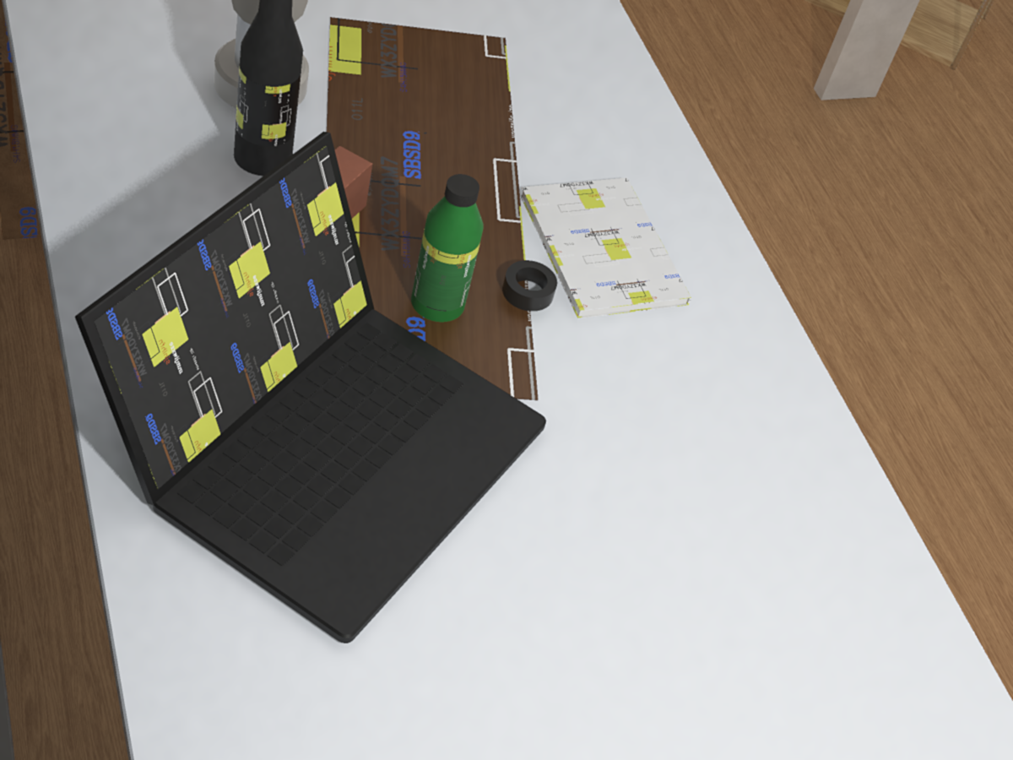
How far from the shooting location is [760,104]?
115.16 inches

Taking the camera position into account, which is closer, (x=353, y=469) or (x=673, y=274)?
(x=353, y=469)

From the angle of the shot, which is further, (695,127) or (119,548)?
(695,127)

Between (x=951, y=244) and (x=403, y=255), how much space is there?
5.054ft

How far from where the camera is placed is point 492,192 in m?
1.600

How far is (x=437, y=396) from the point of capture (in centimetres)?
138.4

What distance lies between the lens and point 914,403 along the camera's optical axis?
8.100 feet

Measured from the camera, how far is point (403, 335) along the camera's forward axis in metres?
1.427

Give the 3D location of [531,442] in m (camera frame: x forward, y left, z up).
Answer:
(1.379, -0.023, -0.056)

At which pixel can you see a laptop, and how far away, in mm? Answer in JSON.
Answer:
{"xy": [295, 402], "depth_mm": 1349}

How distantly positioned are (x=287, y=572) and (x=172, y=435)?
0.488 ft

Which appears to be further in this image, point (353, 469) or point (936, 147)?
point (936, 147)

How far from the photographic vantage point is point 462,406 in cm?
138.3

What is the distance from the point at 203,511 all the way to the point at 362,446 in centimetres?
15.3

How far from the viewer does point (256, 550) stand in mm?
1242

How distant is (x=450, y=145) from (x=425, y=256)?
26.3 cm

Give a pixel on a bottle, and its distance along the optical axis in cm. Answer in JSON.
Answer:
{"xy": [448, 252], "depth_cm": 139.4}

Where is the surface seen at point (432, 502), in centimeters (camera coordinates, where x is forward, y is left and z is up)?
(130.6, 6.3, -10.5)

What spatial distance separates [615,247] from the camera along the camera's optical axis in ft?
5.134
